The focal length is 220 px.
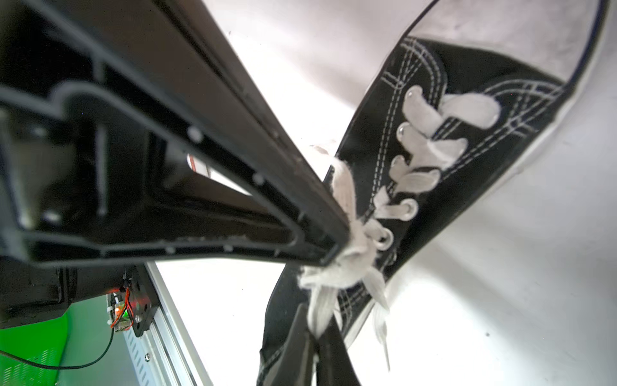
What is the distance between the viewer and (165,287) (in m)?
0.295

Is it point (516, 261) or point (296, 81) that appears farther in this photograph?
point (296, 81)

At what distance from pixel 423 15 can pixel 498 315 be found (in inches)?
5.89

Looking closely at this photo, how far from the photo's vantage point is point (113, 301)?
0.331m

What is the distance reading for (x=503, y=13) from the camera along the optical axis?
0.282 ft

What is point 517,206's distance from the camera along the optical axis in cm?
11.1

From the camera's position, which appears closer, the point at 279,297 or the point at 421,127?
the point at 421,127

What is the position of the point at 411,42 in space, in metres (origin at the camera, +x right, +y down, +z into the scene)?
(0.053, -0.072, 0.112)

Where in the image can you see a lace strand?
[322,304]

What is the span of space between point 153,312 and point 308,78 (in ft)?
1.134

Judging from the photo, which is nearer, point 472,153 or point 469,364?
point 472,153

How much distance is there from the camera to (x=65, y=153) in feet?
0.147

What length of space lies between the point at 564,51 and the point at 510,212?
0.221 feet

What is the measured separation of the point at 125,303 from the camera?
318 millimetres

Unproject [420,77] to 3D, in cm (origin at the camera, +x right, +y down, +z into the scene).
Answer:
(5.5, -5.3, 10.7)

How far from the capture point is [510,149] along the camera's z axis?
0.291ft

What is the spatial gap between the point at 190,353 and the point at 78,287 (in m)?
0.184

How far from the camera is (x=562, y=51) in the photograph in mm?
81
